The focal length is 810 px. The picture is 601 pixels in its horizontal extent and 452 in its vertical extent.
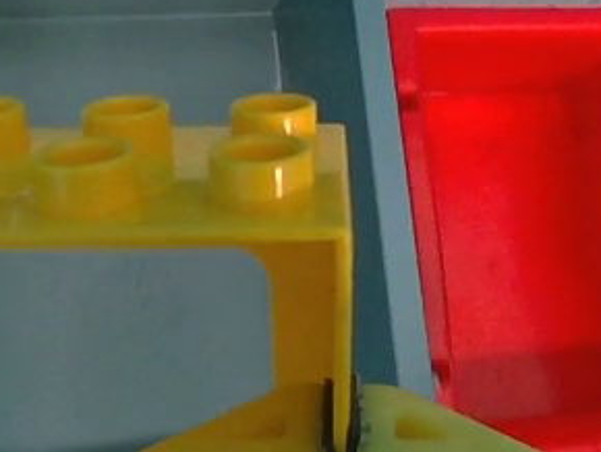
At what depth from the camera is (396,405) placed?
0.09m

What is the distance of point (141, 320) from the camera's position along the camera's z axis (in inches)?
12.58

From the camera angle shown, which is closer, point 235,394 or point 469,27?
point 469,27

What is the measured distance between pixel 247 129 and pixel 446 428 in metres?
0.04

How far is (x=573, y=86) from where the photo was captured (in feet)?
1.14

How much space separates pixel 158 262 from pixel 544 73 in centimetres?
17.8

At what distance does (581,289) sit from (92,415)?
20.8cm

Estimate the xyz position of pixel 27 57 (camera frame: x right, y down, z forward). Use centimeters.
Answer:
(-10.9, -6.8, 32.2)

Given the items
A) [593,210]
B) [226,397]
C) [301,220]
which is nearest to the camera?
[301,220]

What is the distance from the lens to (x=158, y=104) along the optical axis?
90 millimetres

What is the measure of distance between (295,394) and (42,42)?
274 mm

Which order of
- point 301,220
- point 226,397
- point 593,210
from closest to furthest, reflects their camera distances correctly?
point 301,220 → point 226,397 → point 593,210

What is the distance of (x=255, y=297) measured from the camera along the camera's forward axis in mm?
329

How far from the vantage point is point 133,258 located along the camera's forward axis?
1.056 feet

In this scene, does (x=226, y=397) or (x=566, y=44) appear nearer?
(x=566, y=44)

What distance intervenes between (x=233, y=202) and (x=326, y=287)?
24 mm

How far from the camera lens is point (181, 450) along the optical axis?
0.250 ft

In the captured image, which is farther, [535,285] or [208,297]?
[535,285]

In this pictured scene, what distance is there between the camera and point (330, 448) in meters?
0.08

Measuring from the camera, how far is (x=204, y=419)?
1.049 feet

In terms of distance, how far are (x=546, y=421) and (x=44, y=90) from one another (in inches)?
9.32

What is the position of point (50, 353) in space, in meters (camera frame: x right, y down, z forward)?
(-0.093, 0.047, 0.312)

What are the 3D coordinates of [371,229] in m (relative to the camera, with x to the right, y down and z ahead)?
(0.020, 0.001, 0.229)
